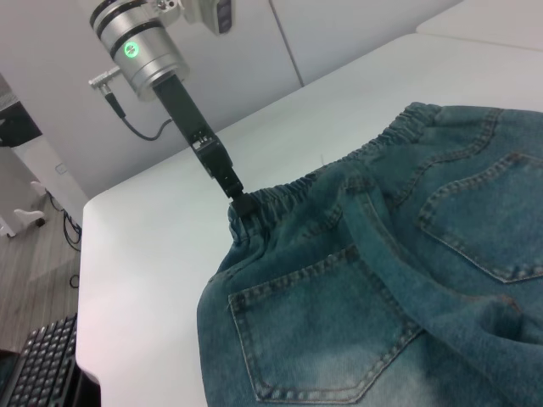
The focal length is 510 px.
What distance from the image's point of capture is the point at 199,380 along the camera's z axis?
1.224 ft

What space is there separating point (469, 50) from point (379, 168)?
295mm

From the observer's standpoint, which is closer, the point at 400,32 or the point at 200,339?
the point at 200,339

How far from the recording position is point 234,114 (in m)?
0.821

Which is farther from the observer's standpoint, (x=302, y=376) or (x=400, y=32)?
(x=400, y=32)

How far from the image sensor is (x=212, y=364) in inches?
14.60

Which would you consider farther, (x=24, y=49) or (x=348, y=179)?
(x=24, y=49)

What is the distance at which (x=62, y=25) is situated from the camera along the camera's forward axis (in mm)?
693

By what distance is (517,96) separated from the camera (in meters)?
0.525

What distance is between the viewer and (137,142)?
0.799 metres

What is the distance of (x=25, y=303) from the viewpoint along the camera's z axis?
2106 millimetres

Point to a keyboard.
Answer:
(38, 365)

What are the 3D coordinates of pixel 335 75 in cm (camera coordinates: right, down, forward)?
(9.3, -20.4, 81.5)

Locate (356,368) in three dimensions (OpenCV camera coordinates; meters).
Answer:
(0.049, 0.101, 0.319)

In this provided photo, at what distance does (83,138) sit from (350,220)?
0.503 metres

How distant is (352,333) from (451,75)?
413mm

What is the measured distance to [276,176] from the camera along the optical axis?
59.9cm

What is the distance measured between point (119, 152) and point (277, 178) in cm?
32.1
